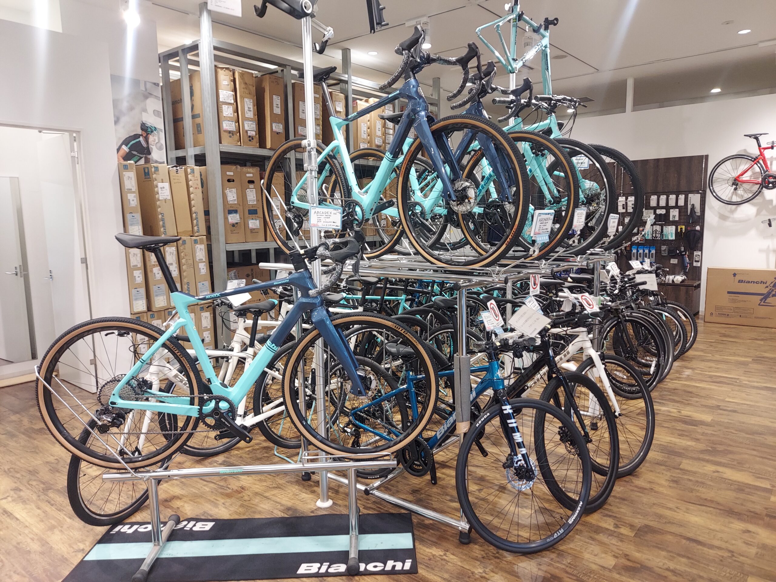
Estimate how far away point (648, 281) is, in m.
4.740
